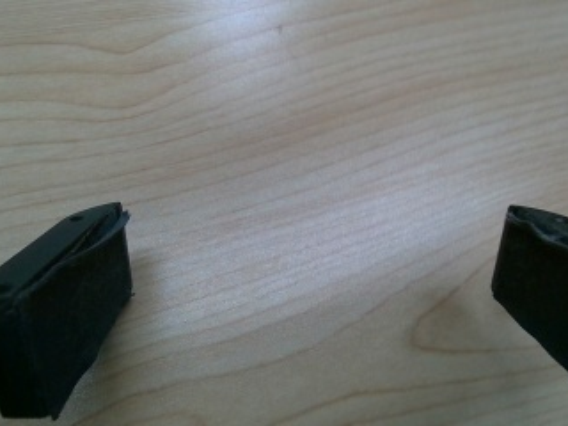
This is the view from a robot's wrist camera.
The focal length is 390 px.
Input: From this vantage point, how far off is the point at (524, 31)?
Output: The z-distance from the camera to the point at (524, 31) is 7.1 inches.
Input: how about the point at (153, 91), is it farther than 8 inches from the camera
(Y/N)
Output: N
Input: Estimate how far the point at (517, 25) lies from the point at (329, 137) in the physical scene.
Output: A straight line from the point at (329, 137) to the point at (517, 25) would be 4.6 inches long.
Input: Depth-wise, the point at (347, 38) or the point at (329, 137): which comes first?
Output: Looking at the point at (347, 38) and the point at (329, 137), what sits nearer the lens is the point at (329, 137).
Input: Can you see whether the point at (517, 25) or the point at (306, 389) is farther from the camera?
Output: Between the point at (517, 25) and the point at (306, 389), the object deeper in the scene is the point at (517, 25).
